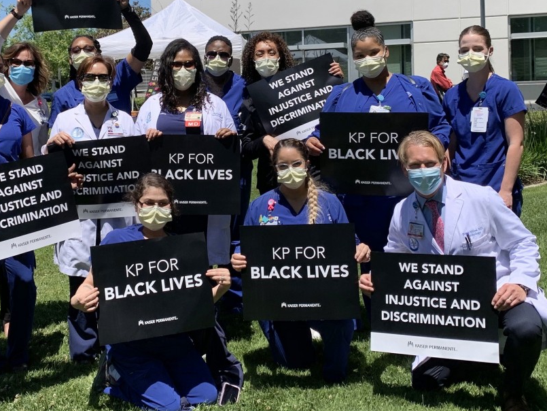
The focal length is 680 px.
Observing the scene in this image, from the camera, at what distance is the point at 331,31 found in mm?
26228

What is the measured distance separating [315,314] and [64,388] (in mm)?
1797

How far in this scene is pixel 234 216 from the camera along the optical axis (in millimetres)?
5580

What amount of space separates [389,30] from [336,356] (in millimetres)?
23043

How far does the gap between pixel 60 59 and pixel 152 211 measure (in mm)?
39532

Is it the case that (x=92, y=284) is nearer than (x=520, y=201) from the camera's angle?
Yes

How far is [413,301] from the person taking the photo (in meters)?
4.10

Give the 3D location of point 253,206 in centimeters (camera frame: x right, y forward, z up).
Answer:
(-14, 474, -1)

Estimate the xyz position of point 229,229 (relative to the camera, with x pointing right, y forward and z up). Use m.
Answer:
(-0.35, 5.37, -0.19)

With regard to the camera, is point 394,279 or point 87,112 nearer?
point 394,279

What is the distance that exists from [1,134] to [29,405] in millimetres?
1794

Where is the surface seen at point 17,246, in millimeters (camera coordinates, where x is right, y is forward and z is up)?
(-1591, 4148, -257)

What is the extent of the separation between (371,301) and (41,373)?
2478 mm

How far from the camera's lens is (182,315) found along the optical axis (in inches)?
165

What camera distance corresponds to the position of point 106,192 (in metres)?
4.81

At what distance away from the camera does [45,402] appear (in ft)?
14.4

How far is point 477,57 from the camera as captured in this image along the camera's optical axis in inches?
194

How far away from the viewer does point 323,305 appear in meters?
4.37

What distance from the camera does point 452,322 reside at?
4025mm

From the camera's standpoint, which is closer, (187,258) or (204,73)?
(187,258)

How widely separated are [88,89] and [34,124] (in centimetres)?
47
